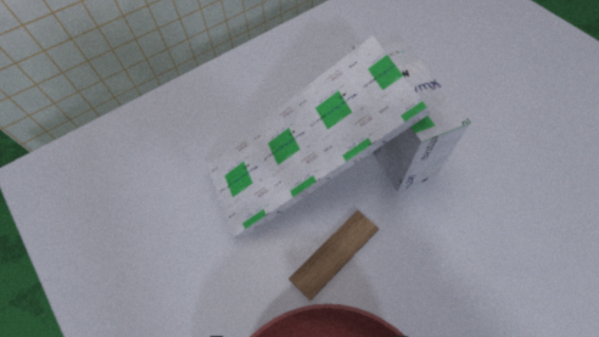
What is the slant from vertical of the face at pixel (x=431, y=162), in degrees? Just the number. 0
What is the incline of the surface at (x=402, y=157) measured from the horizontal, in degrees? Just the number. 90
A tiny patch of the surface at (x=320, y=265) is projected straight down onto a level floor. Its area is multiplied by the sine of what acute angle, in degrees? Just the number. 90
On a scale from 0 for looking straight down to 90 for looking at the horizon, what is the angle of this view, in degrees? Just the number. 32
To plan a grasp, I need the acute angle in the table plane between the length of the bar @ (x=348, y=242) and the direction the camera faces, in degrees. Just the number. 48
